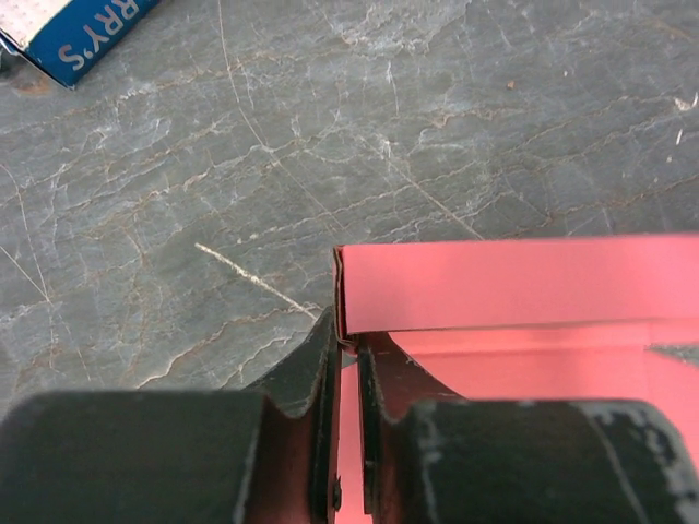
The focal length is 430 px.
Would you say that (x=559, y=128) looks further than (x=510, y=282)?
Yes

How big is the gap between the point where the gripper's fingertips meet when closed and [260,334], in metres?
0.06

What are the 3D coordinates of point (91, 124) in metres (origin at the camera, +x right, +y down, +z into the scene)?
(-0.139, -0.072, 0.222)

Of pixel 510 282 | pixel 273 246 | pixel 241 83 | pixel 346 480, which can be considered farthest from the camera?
pixel 241 83

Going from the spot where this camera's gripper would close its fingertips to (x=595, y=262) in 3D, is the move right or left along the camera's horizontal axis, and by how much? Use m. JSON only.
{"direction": "right", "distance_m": 0.061}

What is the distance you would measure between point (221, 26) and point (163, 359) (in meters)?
0.18

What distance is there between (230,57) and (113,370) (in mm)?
167

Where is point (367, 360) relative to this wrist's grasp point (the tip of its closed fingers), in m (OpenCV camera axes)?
(0.005, 0.003, -0.050)

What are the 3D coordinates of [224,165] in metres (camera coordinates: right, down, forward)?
(-0.065, -0.048, 0.211)

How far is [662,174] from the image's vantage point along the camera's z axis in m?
0.20

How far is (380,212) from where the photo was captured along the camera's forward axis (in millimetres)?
200

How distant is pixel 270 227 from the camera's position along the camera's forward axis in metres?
0.20

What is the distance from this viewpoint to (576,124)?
0.20m

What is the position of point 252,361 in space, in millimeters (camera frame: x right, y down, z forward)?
(-45, 43, 187)

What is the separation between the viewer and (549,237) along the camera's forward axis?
0.19m

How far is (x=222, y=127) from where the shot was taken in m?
0.22

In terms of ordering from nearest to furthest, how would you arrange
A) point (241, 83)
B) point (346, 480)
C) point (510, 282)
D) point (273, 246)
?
1. point (510, 282)
2. point (346, 480)
3. point (273, 246)
4. point (241, 83)

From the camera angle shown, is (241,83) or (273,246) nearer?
(273,246)

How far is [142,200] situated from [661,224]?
243 millimetres

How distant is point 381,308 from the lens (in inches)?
4.05

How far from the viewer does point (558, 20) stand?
0.718 ft

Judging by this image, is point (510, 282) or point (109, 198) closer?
point (510, 282)

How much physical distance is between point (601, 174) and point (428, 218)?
0.08 m

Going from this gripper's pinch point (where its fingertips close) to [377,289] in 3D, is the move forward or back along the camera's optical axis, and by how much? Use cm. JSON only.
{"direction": "back", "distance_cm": 4.5}

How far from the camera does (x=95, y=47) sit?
0.718 ft

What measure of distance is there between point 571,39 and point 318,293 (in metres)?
0.18

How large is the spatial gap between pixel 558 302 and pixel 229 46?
212 mm
